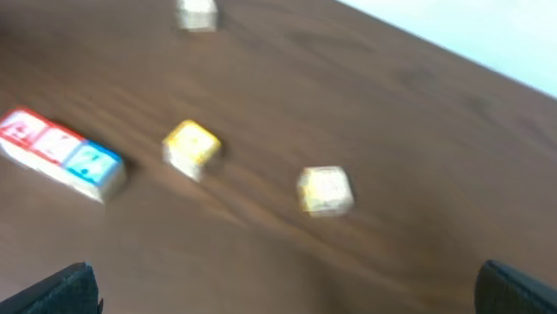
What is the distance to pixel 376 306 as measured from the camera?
314mm

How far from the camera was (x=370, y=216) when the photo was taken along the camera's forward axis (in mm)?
357

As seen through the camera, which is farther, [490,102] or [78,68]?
[490,102]

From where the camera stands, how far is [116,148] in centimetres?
33.7

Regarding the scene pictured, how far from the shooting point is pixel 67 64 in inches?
14.66

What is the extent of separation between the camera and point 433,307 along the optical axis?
12.76 inches

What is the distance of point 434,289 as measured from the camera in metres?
0.333

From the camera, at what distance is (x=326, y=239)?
0.336 metres

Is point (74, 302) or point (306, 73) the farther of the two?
point (306, 73)

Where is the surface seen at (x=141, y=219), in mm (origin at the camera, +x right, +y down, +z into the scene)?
(-108, 50, 310)

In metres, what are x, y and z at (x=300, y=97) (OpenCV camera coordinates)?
(0.023, -0.063, 0.415)

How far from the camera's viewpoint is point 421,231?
36.1 centimetres

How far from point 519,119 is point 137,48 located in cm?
45.8

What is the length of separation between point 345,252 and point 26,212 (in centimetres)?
25.3

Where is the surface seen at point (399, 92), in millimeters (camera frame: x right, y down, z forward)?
(142, -75, 455)

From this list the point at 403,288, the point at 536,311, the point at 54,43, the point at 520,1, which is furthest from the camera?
the point at 520,1

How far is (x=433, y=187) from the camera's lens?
0.391m

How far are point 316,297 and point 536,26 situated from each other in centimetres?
42.3

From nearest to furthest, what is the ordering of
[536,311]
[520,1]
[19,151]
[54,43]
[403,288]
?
1. [536,311]
2. [19,151]
3. [403,288]
4. [54,43]
5. [520,1]

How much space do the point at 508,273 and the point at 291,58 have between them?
0.389 meters

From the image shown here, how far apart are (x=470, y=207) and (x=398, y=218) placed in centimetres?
8.5

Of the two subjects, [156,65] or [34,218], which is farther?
[156,65]

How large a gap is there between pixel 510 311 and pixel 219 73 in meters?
0.367
